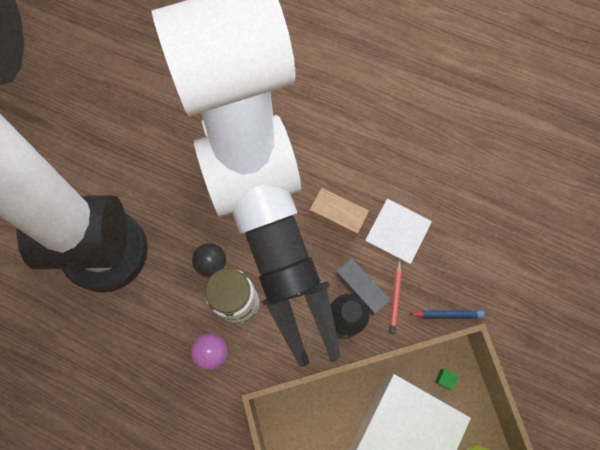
how far away is the pencil located at (396, 299) from the camera in this shot
A: 120.3 cm
B: 84.5 cm
C: 171.1 cm
D: 243.4 cm
B

Which is at less depth: the block located at (362, 286) or pixel (50, 93)?
A: pixel (50, 93)
B: the block located at (362, 286)
B

Is the jar located at (232, 295) nearer to the camera than pixel (227, 72), or the other way round?
A: the jar located at (232, 295)
B: pixel (227, 72)
B

Does the cube located at (446, 379) lie beyond 150 cm of the camera?
A: No
B: Yes
A

Could you check which is nearer to the camera, pixel (294, 150) or pixel (261, 23)?
A: pixel (261, 23)
B: pixel (294, 150)
A

